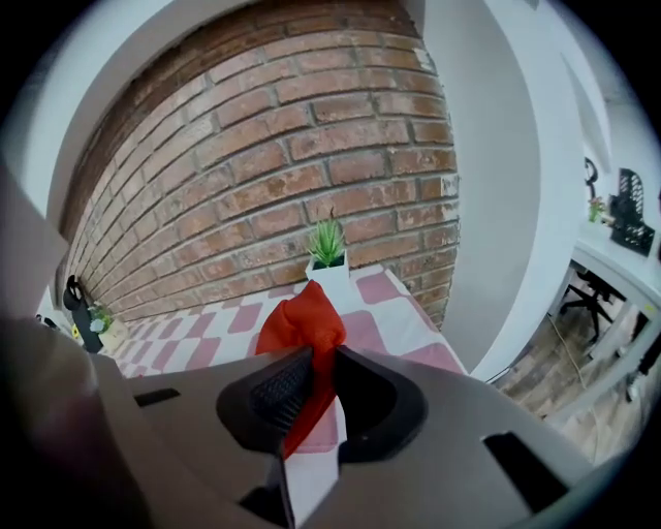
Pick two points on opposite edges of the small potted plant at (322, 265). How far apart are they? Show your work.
True size ≈ 7.2 cm
Opposite edges: (306, 268), (347, 262)
Size in the image = √((347 - 306)² + (268 - 262)²) = 41 px
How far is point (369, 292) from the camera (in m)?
0.268
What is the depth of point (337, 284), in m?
0.254
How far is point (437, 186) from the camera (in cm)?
27.6
